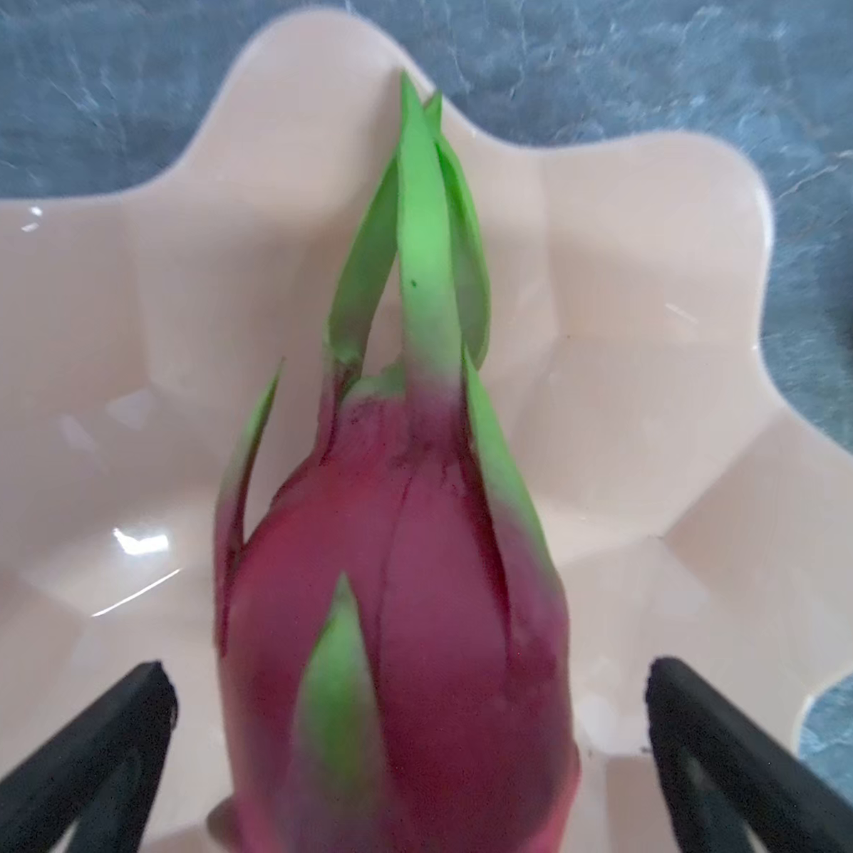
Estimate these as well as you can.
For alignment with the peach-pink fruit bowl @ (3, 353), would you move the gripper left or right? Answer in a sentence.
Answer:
To grasp the peach-pink fruit bowl @ (3, 353), the jaws have to slide left.
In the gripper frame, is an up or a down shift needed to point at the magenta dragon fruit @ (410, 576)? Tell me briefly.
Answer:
Go up.
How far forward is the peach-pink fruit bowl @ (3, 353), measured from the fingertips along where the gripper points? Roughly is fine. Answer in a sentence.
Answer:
Along the tool axis, the peach-pink fruit bowl @ (3, 353) sits beyond the tool tip by 5 cm.
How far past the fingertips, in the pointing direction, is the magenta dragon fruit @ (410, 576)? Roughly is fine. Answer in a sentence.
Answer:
Counting only the direction the gripper points, the magenta dragon fruit @ (410, 576) is ahead of the jaw tips by 1 cm.
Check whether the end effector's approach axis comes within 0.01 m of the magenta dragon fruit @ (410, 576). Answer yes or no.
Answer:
no
